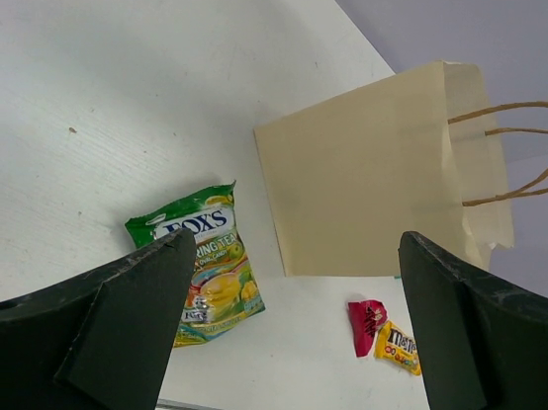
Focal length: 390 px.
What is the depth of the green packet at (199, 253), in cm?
42.1
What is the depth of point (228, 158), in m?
0.496
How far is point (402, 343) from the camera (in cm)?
67.0
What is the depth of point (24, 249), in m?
0.327
